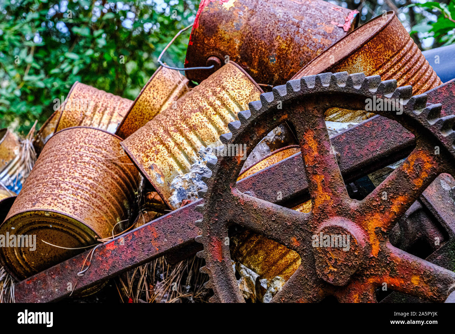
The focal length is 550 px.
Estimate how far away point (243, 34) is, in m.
0.798
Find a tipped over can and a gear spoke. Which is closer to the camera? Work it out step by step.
Tipped over can: at (377, 57), depth ≈ 64.1 cm
Gear spoke: at (319, 161), depth ≈ 53.6 cm
Depths: 53.6 < 64.1
Closer to the camera: gear spoke
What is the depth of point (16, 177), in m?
0.913
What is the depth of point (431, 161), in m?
0.490
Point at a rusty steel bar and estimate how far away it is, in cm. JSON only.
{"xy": [187, 214], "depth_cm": 63.9}
